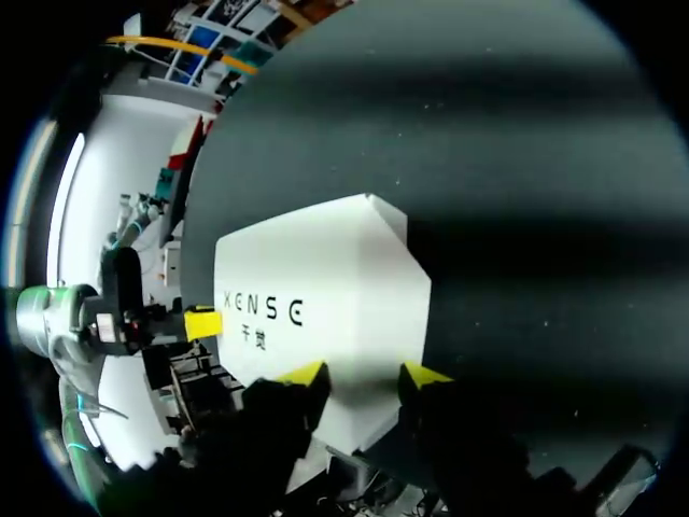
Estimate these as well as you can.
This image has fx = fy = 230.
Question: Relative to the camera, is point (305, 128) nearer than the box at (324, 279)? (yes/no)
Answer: no

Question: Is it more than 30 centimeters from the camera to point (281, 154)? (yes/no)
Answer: no

